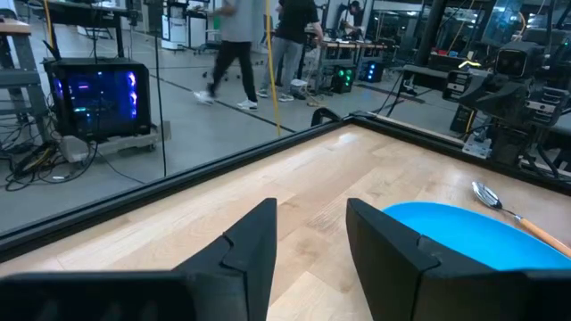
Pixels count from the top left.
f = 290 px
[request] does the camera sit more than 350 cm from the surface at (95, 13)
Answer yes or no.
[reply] No
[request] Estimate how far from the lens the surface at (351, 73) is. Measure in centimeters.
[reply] Roughly 519 cm
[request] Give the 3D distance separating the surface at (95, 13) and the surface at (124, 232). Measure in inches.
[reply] Roughly 105 in
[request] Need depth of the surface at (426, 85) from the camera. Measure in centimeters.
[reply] Roughly 107 cm
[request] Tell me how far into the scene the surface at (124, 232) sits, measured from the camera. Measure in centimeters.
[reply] Roughly 32 cm
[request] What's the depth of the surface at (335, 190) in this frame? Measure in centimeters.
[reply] Roughly 46 cm
